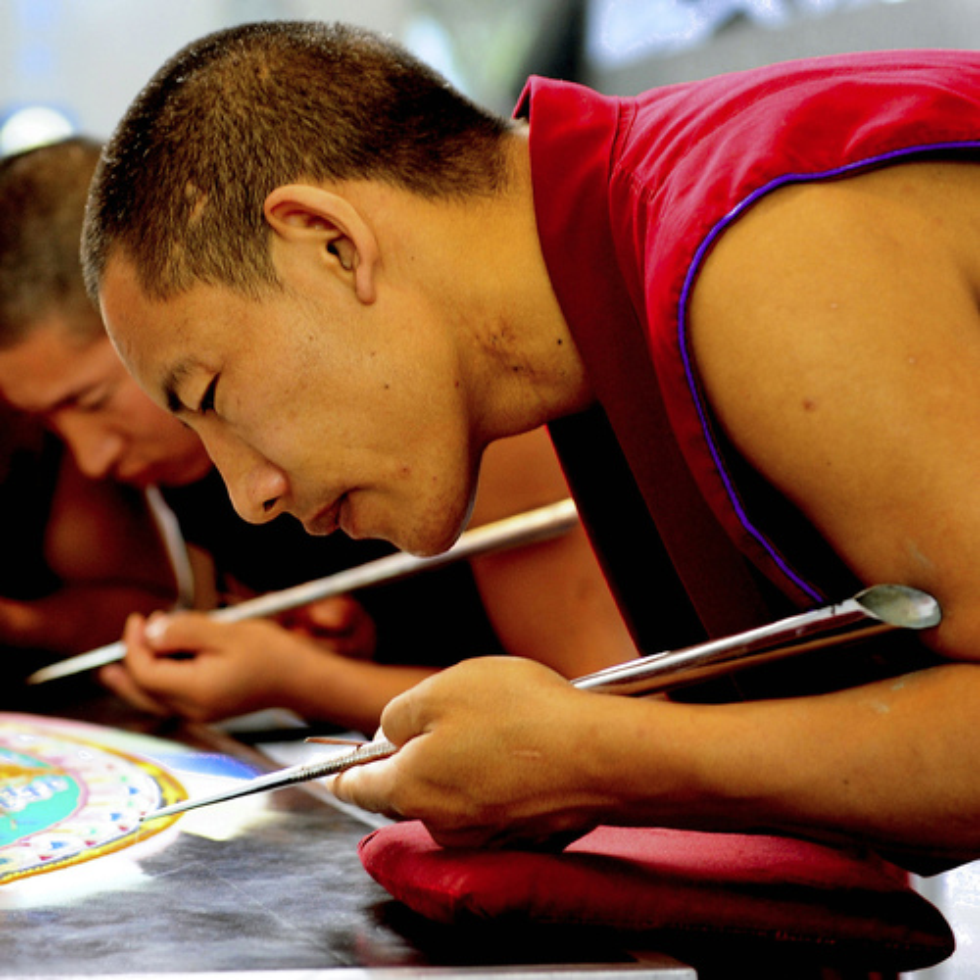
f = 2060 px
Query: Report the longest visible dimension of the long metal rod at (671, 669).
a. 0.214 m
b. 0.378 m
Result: b. 0.378 m
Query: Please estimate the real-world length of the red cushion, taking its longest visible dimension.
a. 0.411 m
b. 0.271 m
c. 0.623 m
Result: b. 0.271 m
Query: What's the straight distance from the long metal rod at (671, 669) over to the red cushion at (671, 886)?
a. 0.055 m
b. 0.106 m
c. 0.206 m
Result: b. 0.106 m
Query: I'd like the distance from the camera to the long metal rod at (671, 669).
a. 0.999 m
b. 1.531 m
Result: a. 0.999 m
